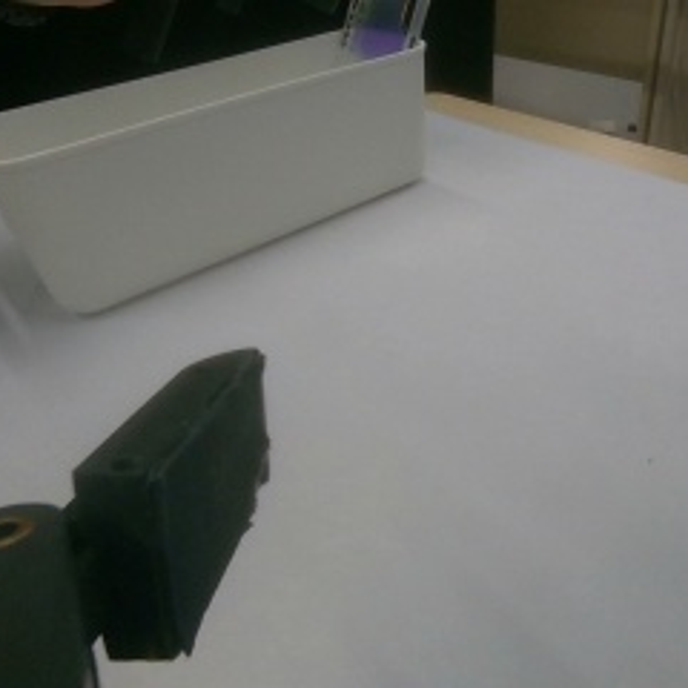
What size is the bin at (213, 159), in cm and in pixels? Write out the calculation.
True span ≈ 25.7 cm
Edge pixels: (6, 222), (424, 120)
Apparent span = √((424 - 6)² + (222 - 120)²) = 430 px
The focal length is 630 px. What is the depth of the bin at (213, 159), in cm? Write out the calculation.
Distance = focal length × true span / apparent span = 630 × 25.7 / 430 = 37.7 cm
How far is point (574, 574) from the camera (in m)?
0.21
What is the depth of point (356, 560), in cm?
21.8
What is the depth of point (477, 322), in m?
0.32
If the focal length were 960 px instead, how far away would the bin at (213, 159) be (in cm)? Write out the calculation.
Distance = focal length × true span / apparent span = 960 × 25.7 / 430 = 57.4 cm
